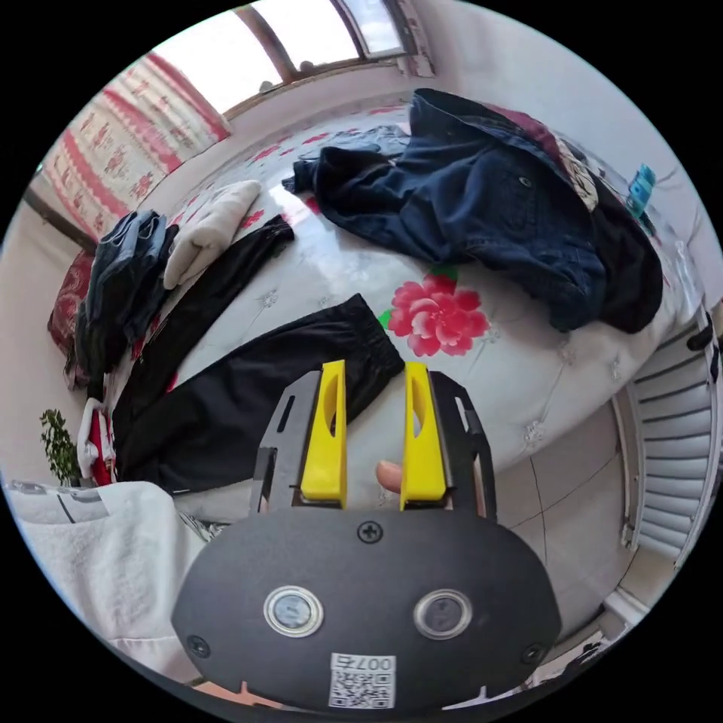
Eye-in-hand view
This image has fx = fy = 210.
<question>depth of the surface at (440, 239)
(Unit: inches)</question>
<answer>About 10.9 inches</answer>
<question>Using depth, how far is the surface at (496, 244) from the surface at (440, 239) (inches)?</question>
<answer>About 4.1 inches</answer>
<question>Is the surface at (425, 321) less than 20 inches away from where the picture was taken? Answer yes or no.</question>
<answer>Yes</answer>
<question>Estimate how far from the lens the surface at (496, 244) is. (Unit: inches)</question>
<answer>About 7.6 inches</answer>
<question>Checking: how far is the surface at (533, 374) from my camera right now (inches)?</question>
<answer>About 8.8 inches</answer>
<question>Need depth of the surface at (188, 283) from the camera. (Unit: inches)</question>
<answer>About 20.3 inches</answer>
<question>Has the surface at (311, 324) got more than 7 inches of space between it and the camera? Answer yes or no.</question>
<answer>Yes</answer>
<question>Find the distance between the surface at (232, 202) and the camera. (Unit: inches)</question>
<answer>About 17.8 inches</answer>
